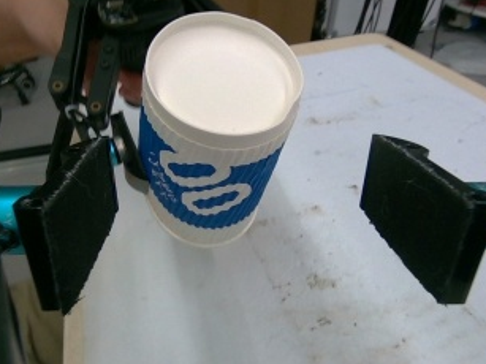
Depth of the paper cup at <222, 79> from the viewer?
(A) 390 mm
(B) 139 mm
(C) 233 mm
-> B
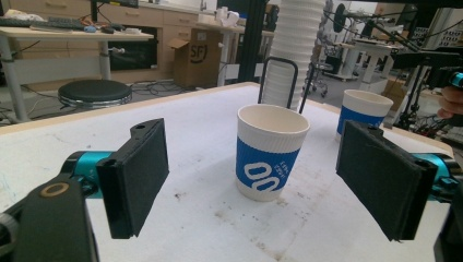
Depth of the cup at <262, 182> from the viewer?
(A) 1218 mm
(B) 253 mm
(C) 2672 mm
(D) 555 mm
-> B
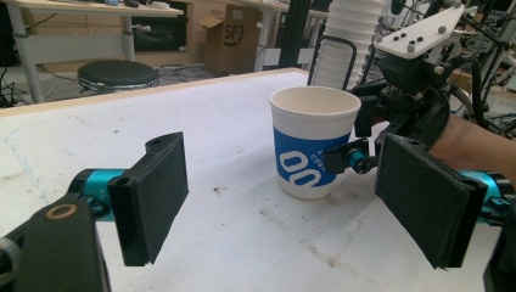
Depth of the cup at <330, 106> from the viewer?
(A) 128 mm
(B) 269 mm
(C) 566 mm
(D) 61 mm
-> B
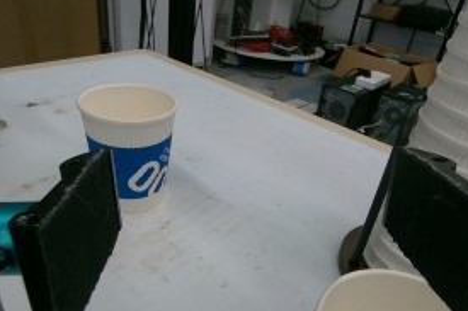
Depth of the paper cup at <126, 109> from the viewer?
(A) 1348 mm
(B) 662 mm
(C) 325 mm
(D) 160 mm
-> C
